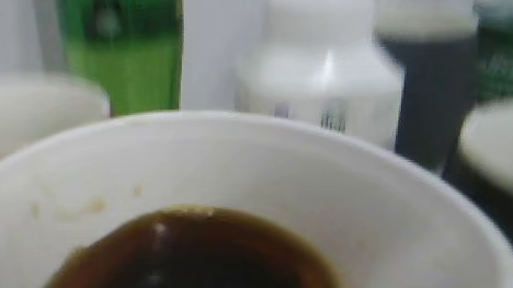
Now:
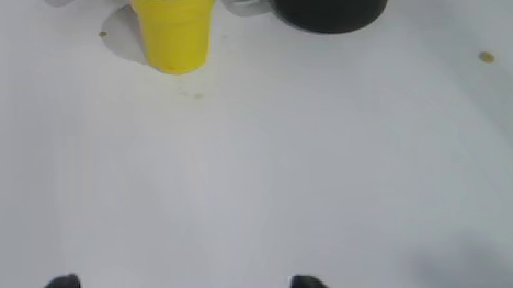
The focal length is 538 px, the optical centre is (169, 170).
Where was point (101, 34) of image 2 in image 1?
out of view
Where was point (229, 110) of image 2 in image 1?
out of view
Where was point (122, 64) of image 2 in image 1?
out of view
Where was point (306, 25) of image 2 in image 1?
out of view
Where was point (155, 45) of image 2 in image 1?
out of view
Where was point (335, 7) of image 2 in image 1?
out of view
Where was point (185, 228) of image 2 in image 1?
out of view
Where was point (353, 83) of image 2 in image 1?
out of view
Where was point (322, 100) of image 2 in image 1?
out of view
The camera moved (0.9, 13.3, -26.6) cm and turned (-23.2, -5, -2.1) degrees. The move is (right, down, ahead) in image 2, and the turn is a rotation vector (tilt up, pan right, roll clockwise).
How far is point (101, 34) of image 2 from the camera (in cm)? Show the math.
Match in image 1: out of view, so can't triangulate
Depth ~ 44.3 cm
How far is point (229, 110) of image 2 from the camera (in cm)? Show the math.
Match in image 1: out of view, so can't triangulate
Depth ~ 38.0 cm
